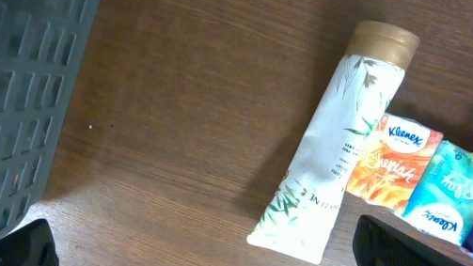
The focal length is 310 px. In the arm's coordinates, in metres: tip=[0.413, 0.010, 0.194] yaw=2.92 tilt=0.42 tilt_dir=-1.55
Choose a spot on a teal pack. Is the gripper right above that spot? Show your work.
Teal pack: at (461, 180)
Going straight down, the gripper lands at: (227, 151)
Error right in the picture ≈ 0.190 m
Error up in the picture ≈ -0.016 m
Picture right, in the arm's axes = (cos(yaw), sin(yaw)) = (cos(2.92), sin(2.92)) = (-0.976, 0.220)
Picture up, in the arm's axes = (-sin(yaw), cos(yaw)) = (-0.220, -0.976)
Move = error right × picture right + error up × picture up = 0.190 × (-0.976, 0.220) + (-0.016) × (-0.220, -0.976) = (-0.182, 0.057) m
Goal = tip + move = (0.413, 0.010) + (-0.182, 0.057) = (0.231, 0.067) m
Length of the move = √((-0.182)² + 0.057²) = 0.191 m
Lined up (within 0.02 m)? 0.191 ≥ 0.02, so no
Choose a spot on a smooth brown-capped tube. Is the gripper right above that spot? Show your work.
Smooth brown-capped tube: at (381, 41)
Going straight down, the gripper lands at: (227, 151)
Error right in the picture ≈ 0.117 m
Error up in the picture ≈ 0.093 m
Picture right, in the arm's axes = (cos(yaw), sin(yaw)) = (cos(2.92), sin(2.92)) = (-0.976, 0.220)
Picture up, in the arm's axes = (-sin(yaw), cos(yaw)) = (-0.220, -0.976)
Move = error right × picture right + error up × picture up = 0.117 × (-0.976, 0.220) + 0.093 × (-0.220, -0.976) = (-0.135, -0.065) m
Goal = tip + move = (0.413, 0.010) + (-0.135, -0.065) = (0.278, -0.055) m
Length of the move = √((-0.135)² + (-0.065)²) = 0.150 m
Lined up (within 0.02 m)? 0.150 ≥ 0.02, so no
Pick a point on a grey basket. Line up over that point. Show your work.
Grey basket: at (1, 11)
Going straight down, the gripper lands at: (227, 151)
Error right in the picture ≈ -0.118 m
Error up in the picture ≈ 0.091 m
Picture right, in the arm's axes = (cos(yaw), sin(yaw)) = (cos(2.92), sin(2.92)) = (-0.976, 0.220)
Picture up, in the arm's axes = (-sin(yaw), cos(yaw)) = (-0.220, -0.976)
Move = error right × picture right + error up × picture up = -0.118 × (-0.976, 0.220) + 0.091 × (-0.220, -0.976) = (0.095, -0.115) m
Goal = tip + move = (0.413, 0.010) + (0.095, -0.115) = (0.508, -0.105) m
Length of the move = √(0.095² + (-0.115)²) = 0.149 m
Already lined up (within 0.02 m)? 0.149 ≥ 0.02, so no
